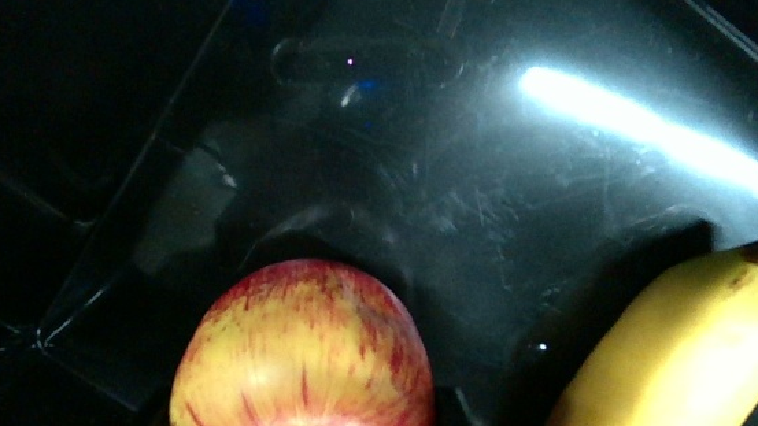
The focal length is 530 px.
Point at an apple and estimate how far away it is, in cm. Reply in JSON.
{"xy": [300, 406], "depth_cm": 11.8}
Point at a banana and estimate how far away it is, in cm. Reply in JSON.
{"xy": [679, 374], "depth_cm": 14.4}
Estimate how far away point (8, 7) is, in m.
0.081
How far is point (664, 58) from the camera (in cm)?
15.2
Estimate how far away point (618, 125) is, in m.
0.158
